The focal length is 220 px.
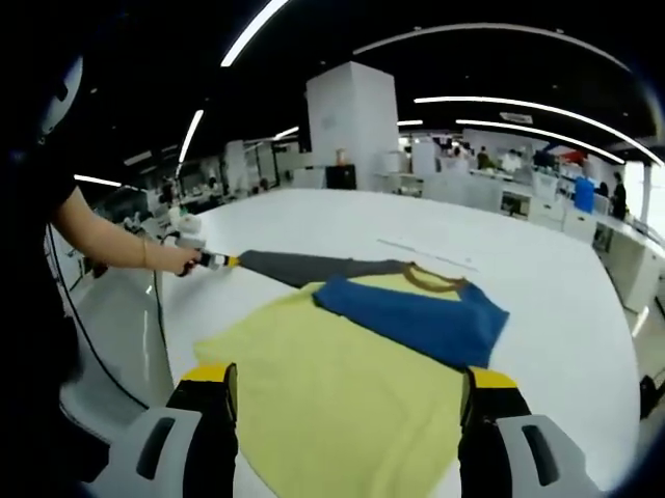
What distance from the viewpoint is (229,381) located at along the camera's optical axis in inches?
3.18

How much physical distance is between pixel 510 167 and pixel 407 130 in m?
3.14

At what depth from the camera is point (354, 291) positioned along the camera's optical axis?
1.269 feet

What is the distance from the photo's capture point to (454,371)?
0.730ft

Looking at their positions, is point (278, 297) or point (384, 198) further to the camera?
point (384, 198)

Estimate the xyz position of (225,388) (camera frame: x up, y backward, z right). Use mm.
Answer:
(-52, -74, -51)

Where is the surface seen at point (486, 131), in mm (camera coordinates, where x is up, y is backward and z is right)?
(3960, -4518, 4111)

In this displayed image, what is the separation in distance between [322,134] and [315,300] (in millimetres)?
3312

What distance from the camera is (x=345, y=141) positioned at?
2.72 metres

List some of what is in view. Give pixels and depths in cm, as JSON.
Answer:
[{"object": "brown collar", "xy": [433, 276], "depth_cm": 41.2}, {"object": "long-sleeved shirt", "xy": [343, 374], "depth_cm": 24.4}]

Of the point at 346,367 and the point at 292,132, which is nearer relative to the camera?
the point at 346,367

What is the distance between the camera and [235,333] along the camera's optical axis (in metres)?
0.31

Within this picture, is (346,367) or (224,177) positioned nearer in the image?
(346,367)

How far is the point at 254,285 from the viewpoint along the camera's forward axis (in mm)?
441

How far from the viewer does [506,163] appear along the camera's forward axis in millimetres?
4048

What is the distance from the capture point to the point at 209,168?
14.574ft

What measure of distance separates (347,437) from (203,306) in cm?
37.4

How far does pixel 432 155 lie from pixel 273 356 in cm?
257.9
